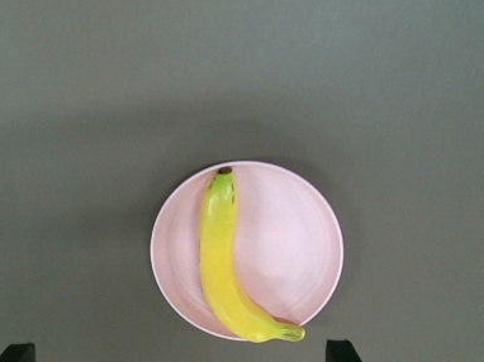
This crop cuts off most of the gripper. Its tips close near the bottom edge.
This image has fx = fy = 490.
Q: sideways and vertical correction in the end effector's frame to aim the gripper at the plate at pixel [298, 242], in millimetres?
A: Right 103 mm / down 54 mm.
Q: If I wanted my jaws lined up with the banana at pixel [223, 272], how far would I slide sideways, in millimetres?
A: Right 24 mm.
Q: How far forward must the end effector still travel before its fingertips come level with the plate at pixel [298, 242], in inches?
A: 13.5 in.
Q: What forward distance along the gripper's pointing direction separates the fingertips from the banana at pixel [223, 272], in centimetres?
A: 32.9 cm.
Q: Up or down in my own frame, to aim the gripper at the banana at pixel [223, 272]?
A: Down.
